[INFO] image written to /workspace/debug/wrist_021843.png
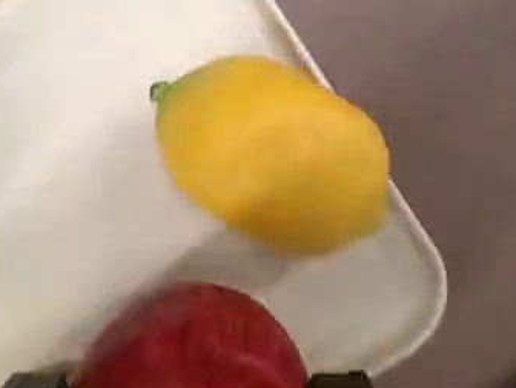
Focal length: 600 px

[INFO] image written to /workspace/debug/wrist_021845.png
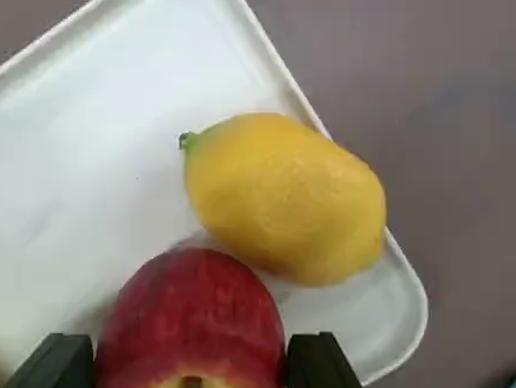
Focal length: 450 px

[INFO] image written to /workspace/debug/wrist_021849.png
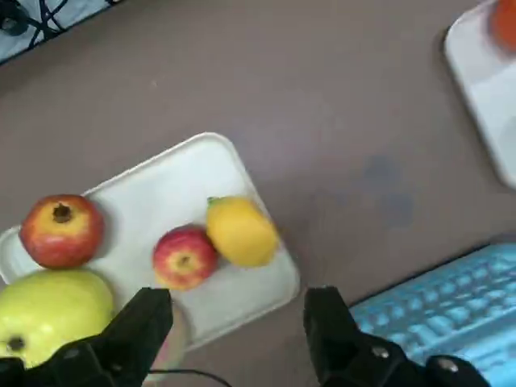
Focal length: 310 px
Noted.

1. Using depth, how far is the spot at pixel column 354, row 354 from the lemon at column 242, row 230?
about 0.220 meters
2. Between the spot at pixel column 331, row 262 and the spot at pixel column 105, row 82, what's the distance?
about 0.339 meters
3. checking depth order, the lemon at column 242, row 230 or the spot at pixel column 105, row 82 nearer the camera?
the lemon at column 242, row 230
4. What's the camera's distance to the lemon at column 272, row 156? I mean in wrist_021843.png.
about 0.185 meters
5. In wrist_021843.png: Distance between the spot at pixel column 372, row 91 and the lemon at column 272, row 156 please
about 0.080 meters
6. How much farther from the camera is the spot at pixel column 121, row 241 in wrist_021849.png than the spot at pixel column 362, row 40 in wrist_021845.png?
0.150 meters
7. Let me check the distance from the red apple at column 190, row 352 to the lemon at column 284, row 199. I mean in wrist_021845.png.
about 0.062 meters
